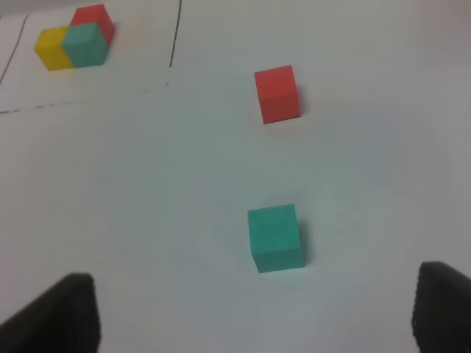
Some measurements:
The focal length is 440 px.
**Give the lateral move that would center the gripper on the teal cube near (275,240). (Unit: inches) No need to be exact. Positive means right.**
+1

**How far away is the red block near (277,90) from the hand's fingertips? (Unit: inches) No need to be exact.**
14

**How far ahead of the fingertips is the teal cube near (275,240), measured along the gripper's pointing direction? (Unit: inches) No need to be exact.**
8

